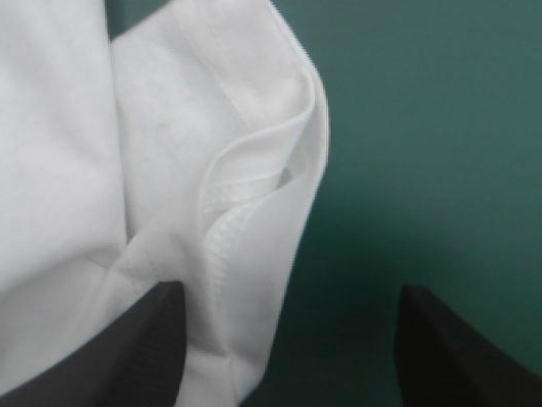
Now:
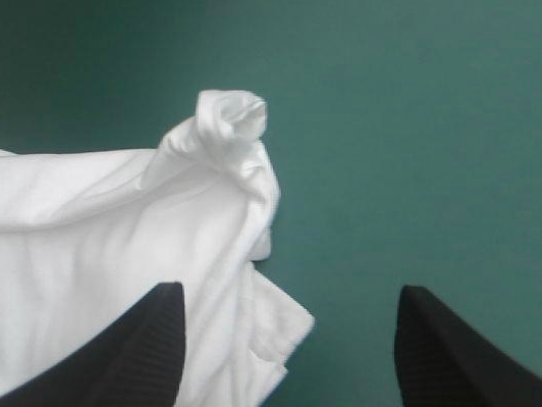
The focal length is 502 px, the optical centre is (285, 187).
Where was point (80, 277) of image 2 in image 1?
out of view
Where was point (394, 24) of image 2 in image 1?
out of view
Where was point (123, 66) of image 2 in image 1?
out of view
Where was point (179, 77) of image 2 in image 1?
out of view
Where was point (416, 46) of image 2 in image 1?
out of view
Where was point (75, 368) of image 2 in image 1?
on the gripper
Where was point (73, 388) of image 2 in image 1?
on the gripper
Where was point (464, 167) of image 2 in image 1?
out of view
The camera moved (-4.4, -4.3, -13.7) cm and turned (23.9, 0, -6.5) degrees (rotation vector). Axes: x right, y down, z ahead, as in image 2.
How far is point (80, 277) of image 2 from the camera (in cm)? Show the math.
Match in image 1: out of view, so can't triangulate
Depth: about 24.2 cm
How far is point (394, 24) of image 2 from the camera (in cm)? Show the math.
Match in image 1: out of view, so can't triangulate
Depth: about 30.3 cm
